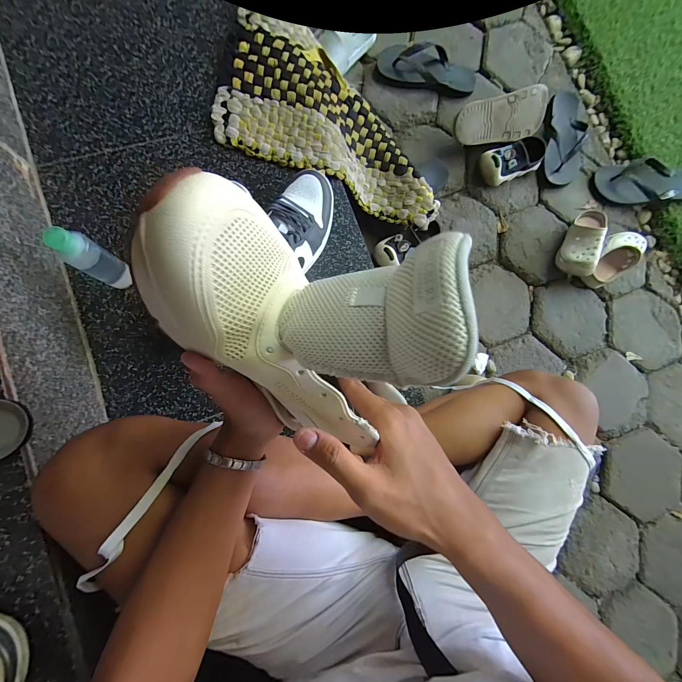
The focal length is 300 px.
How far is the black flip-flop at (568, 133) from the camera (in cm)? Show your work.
Opposite edges: (568, 91), (562, 187)
True size across the line of sight ~ 25.2 cm
Size in pixels = sqrt((568 - 562)**2 + (187 - 91)**2) = 96 px
Distance = focal length * true size / size in pixels = 300 * 25.2 / 96 = 78.8 cm
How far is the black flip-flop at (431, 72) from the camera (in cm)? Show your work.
Opposite edges: (376, 59), (476, 78)
True size across the line of sight ~ 25.9 cm
Size in pixels = sqrt((476 - 376)**2 + (78 - 59)**2) = 102 px
Distance = focal length * true size / size in pixels = 300 * 25.9 / 102 = 76.2 cm
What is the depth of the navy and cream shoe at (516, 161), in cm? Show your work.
Opposite edges: (480, 172), (545, 150)
True size across the line of sight ~ 17.2 cm
Size in pixels = sqrt((545 - 480)**2 + (172 - 150)**2) = 69 px
Distance = focal length * true size / size in pixels = 300 * 17.2 / 69 = 74.8 cm
